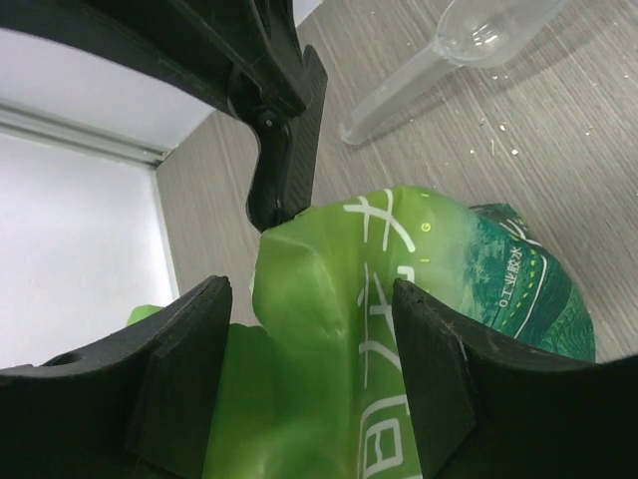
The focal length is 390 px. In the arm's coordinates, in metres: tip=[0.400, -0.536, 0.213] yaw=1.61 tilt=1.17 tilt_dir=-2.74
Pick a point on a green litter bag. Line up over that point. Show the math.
Green litter bag: pixel (313, 401)
Where the gripper would land: (311, 289)
Offset right in the image ≈ 0.018 m
Offset up in the image ≈ -0.034 m
Image right, in the arm's axes = (cos(yaw), sin(yaw)) = (cos(1.61), sin(1.61)) = (-0.039, 0.999)
Image up, in the arm's axes = (-sin(yaw), cos(yaw)) = (-0.999, -0.039)
Move = offset right × image right + offset up × image up = 0.018 × (-0.039, 0.999) + (-0.034) × (-0.999, -0.039) = (0.033, 0.019) m
Goal = tip + move = (0.400, -0.536) + (0.033, 0.019) = (0.433, -0.517) m
Distance to move = √(0.033² + 0.019²) = 0.038 m
Lined up to begin with (within 0.02 m)? 0.038 ≥ 0.02, so no
